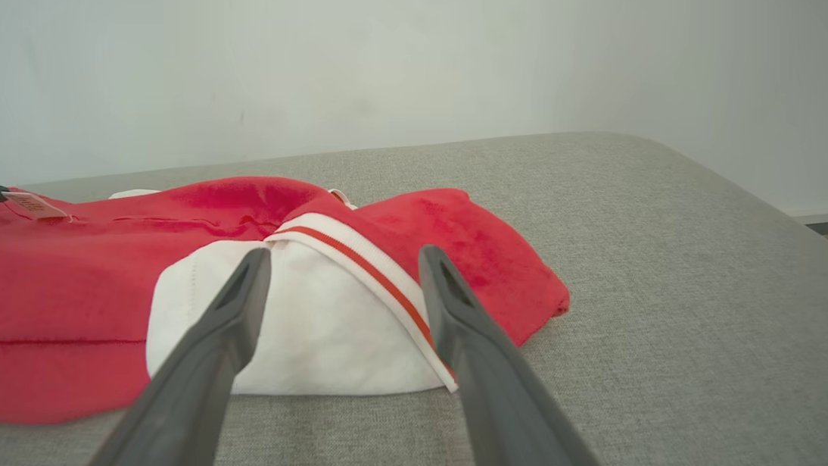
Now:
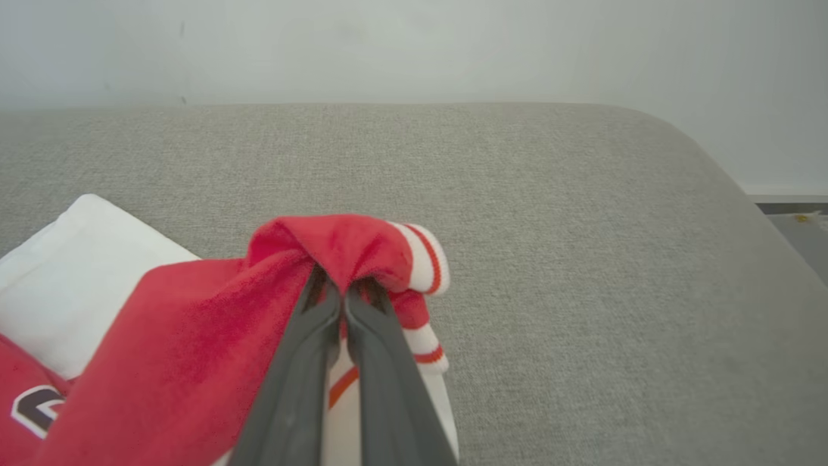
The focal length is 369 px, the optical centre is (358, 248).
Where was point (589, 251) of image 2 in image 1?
[572, 202]
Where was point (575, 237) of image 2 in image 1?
[560, 195]
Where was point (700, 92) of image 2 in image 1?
[678, 125]
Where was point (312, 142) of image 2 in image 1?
[348, 164]
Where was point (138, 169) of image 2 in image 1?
hidden
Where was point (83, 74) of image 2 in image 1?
[166, 158]
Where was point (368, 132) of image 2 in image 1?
[389, 156]
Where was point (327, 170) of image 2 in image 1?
[360, 175]
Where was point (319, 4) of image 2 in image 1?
[345, 91]
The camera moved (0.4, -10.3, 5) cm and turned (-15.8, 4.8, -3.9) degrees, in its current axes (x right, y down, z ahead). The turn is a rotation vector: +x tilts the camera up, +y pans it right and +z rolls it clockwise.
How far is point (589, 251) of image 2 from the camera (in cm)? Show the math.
Match in image 1: (572, 202)
Lens distortion: small
Without the rotation = (572, 202) rotated by (15.8, -4.8, 3.9) degrees = (552, 111)
Disparity in y = 111 - 251 = -140 px
Pixels from centre = 111 - 248 = -137 px
Depth = (focal length * move down - pixels from centre * move ahead) / disparity = (369 * (-10.3) - (-137) * 5) / (-140) = (-3800.7 - (-685)) / (-140) = -3115.7 / (-140) = 22.3 cm
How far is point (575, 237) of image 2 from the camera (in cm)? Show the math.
Match in image 1: (560, 195)
Lens distortion: small
Without the rotation = (560, 195) rotated by (15.8, -4.8, 3.9) degrees = (541, 103)
Disparity in y = 103 - 237 = -134 px
Pixels from centre = 103 - 248 = -145 px
Depth = (focal length * move down - pixels from centre * move ahead) / disparity = (369 * (-10.3) - (-145) * 5) / (-134) = (-3800.7 - (-725)) / (-134) = -3075.7 / (-134) = 23.0 cm
